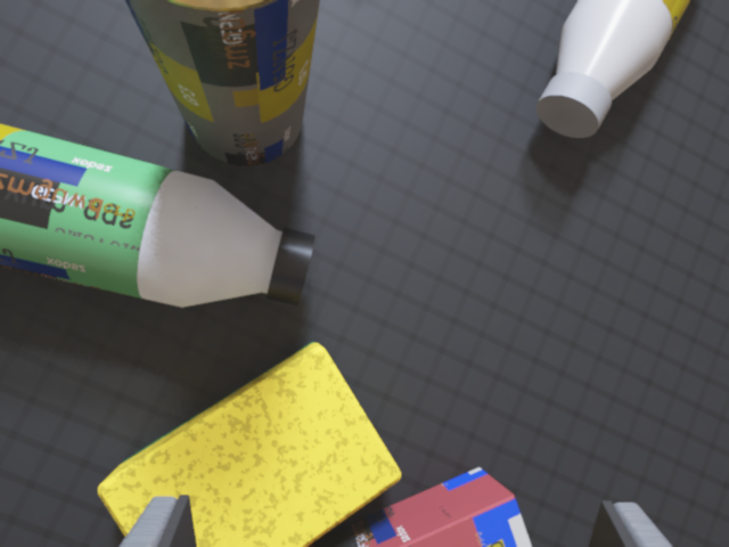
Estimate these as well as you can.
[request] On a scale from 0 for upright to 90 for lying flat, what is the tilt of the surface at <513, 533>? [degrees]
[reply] 90
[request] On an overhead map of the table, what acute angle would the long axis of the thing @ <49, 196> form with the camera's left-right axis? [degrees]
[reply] 13
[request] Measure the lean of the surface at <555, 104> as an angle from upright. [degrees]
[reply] 0
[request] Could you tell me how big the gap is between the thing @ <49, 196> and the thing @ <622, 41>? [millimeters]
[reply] 124
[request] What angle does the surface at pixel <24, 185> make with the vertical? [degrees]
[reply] 83
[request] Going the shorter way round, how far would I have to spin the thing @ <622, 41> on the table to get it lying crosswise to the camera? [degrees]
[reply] 58
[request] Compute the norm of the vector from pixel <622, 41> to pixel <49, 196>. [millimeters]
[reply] 238
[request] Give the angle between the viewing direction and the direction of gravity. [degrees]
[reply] 10
